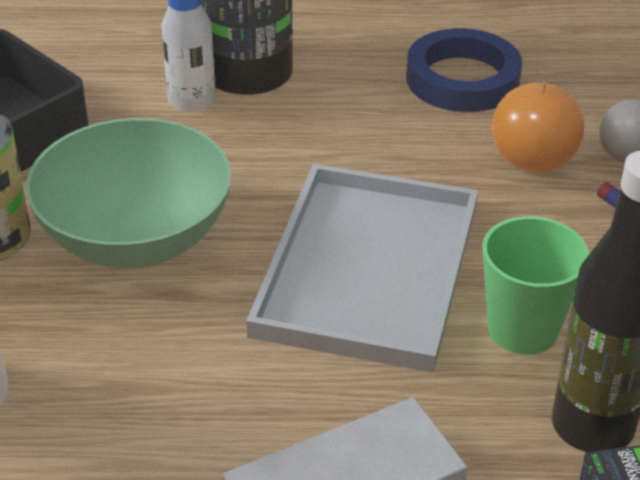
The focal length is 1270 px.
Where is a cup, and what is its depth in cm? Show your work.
Location: (531, 260)
Endpoints: (501, 346), (546, 218)
Size in the image = √((546 - 501)² + (346 - 218)²) = 136 px
Real size ≈ 10.1 cm
Depth = focal length × real size / size in the image = 1270 × 10.1 / 136 = 94.3 cm
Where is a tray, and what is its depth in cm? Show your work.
Location: (366, 268)
Endpoints: (277, 248), (456, 281)
Size in the image = √((456 - 277)² + (281 - 248)²) = 182 px
Real size ≈ 14.5 cm
Depth = focal length × real size / size in the image = 1270 × 14.5 / 182 = 101.2 cm
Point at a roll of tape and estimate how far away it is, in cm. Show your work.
Location: (461, 90)
Endpoints: (406, 70), (521, 70)
Size in the image = 521 - 406 = 115 px
Real size ≈ 10.9 cm
Depth = focal length × real size / size in the image = 1270 × 10.9 / 115 = 120.4 cm
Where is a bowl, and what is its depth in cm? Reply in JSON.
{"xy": [129, 191], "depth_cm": 108.7}
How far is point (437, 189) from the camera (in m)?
1.078
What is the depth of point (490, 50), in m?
1.241
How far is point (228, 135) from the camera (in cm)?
116.2
